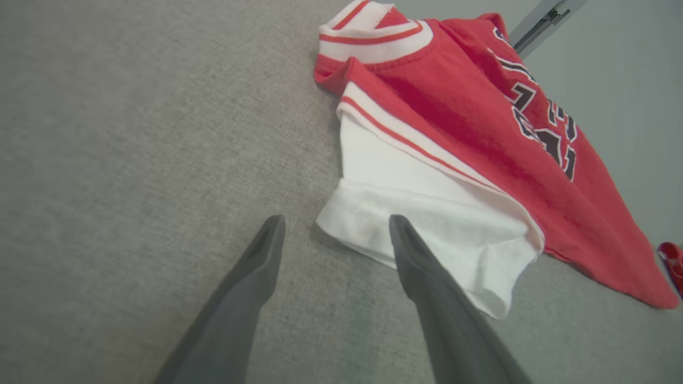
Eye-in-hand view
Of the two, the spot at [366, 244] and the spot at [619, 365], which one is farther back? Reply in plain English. The spot at [619, 365], it's more distant.
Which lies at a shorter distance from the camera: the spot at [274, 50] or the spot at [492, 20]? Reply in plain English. The spot at [274, 50] is closest.
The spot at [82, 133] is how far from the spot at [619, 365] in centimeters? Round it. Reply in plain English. About 34 cm.
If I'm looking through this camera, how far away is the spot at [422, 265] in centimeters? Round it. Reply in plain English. 8 cm or so.
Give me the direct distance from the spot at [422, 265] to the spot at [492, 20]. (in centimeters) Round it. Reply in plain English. approx 27 cm
